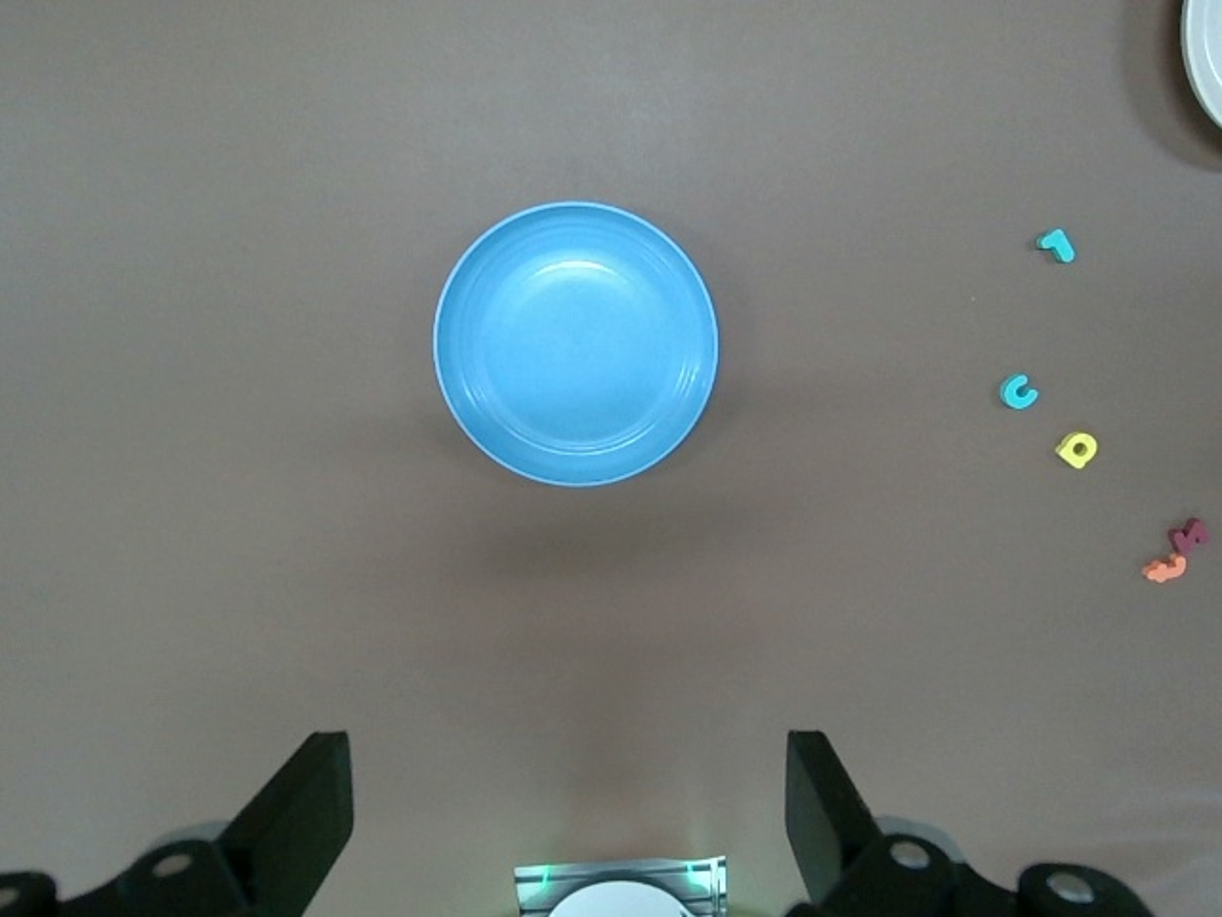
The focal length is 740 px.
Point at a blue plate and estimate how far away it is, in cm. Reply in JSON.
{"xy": [575, 333], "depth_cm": 52.7}
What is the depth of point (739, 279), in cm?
52.5
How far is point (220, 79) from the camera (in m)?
0.482
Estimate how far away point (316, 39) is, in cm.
47.6
